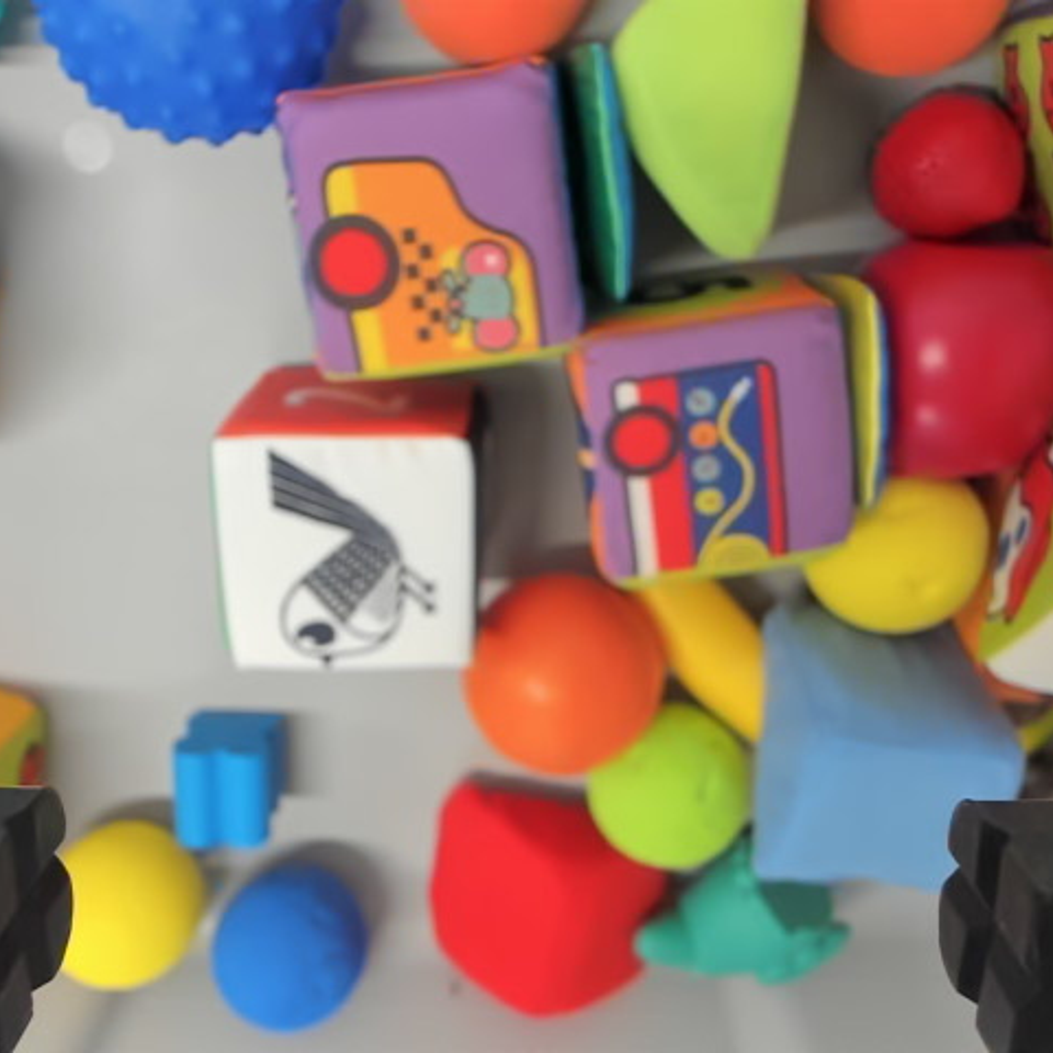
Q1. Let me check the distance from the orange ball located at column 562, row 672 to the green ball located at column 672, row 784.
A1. From the orange ball located at column 562, row 672 to the green ball located at column 672, row 784 it is 6.5 cm.

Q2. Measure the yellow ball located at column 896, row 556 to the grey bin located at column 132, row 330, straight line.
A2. The 3D distance between the yellow ball located at column 896, row 556 and the grey bin located at column 132, row 330 comes to 27.5 cm.

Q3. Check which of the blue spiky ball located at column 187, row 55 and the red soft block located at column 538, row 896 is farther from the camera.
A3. Of the two, the blue spiky ball located at column 187, row 55 and the red soft block located at column 538, row 896, the farther is the red soft block.

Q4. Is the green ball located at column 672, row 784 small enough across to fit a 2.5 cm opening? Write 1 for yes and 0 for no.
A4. 0

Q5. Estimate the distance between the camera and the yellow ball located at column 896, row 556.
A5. In this image, the depth of the yellow ball located at column 896, row 556 is roughly 36.6 cm.

